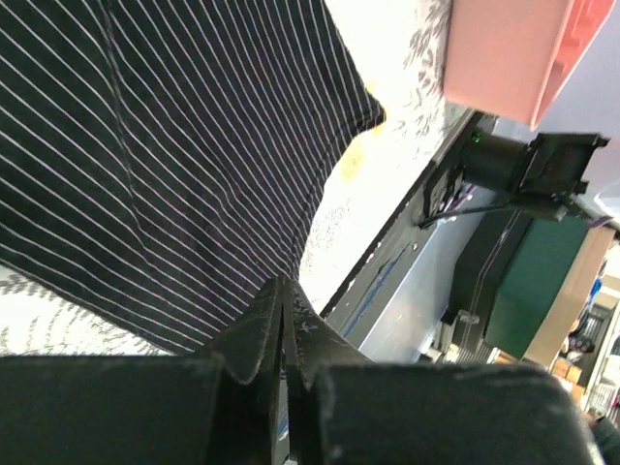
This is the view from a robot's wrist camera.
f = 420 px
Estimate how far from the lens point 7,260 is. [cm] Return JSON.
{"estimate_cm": 12.8}
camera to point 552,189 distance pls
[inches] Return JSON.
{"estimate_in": 16.9}
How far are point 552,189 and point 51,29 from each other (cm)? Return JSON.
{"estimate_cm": 44.7}
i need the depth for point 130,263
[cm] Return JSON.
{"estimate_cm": 16.8}
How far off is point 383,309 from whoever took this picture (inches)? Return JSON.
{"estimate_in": 19.6}
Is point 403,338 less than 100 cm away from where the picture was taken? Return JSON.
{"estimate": true}
